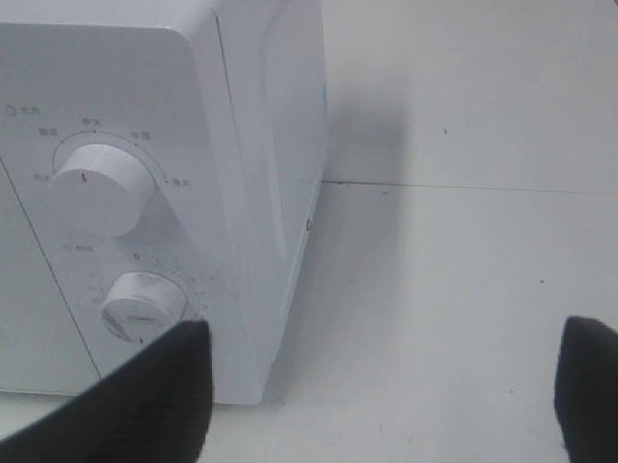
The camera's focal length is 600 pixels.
Question: Do we move right or left to line up with the round button seen at (103, 189)? Reply in plain English.
Answer: Compared with the jaws, the round button seen at (103, 189) is off to the left.

Question: Is the microwave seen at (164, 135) on the gripper's right or left side? Reply in plain English.
Answer: To grasp the microwave, the jaws have to slide left.

Question: From the camera's perspective on the wrist, up or down to point at the microwave? Reply in plain English.
Answer: In the gripper's camera frame, the direction toward the microwave is up.

Question: How far is the round button seen at (103, 189) beyond where the jaws currently end, along the gripper axis, in mm? A rough figure will do. Reply in plain English.
Answer: Along the tool axis, the round button seen at (103, 189) sits beyond the tool tip by 131 mm.

Question: After a 60 mm push forward along its pointing axis, is the end effector still shy of the microwave?
Answer: Yes.

